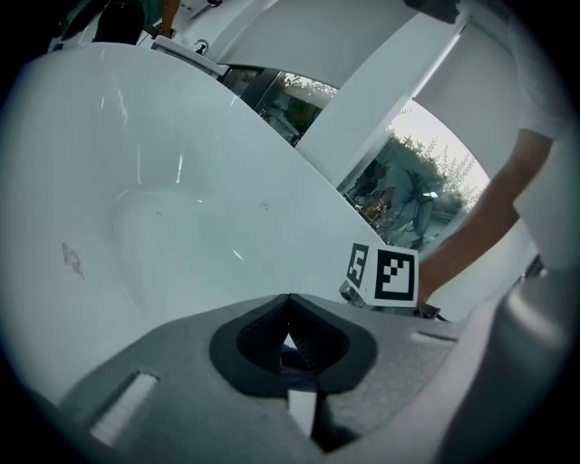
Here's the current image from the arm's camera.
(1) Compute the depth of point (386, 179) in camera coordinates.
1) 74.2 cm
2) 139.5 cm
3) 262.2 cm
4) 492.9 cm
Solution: 2
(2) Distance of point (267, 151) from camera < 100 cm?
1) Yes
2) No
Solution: 1
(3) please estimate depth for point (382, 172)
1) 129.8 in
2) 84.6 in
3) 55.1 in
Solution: 3
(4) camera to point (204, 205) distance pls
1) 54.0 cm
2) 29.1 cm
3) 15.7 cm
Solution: 1
